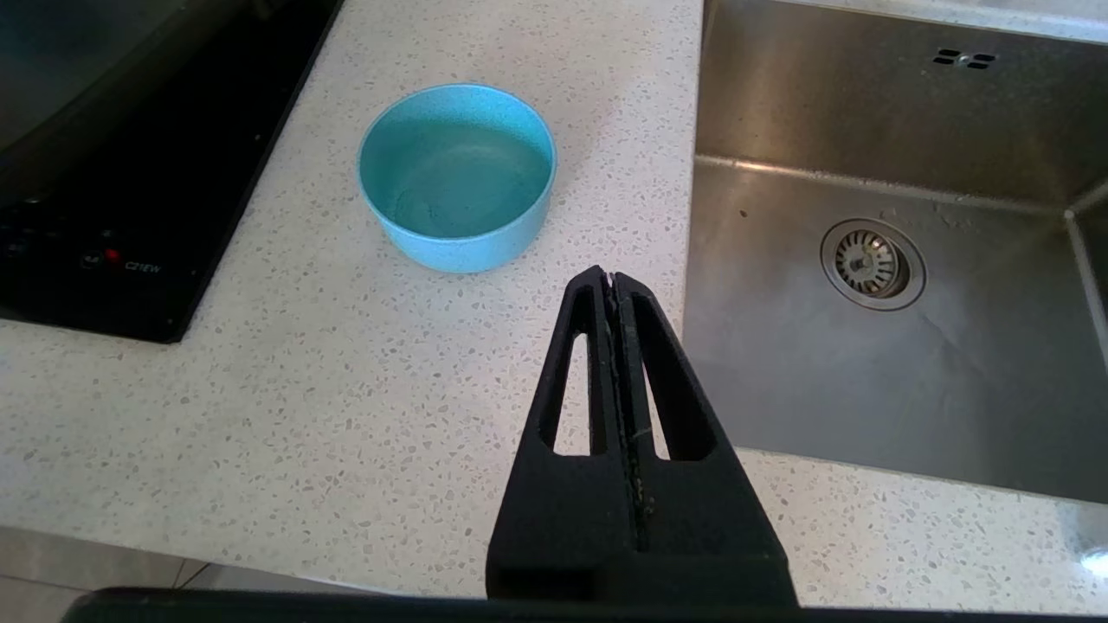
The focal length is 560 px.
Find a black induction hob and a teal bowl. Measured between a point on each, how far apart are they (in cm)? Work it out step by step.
Black induction hob: pixel (113, 239), depth ≈ 33.4 cm
Teal bowl: pixel (455, 154), depth ≈ 34.9 cm
Gap in the image plane ≈ 21.0 cm
Depth gap = 34.9 − 33.4 = 1.5 cm
Total distance = √(gap in the image plane² + depth gap²) = √(21.0² + 1.5²) = 21.1 cm
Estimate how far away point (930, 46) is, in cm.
41.5
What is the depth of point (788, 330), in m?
0.450
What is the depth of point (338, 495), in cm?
27.6
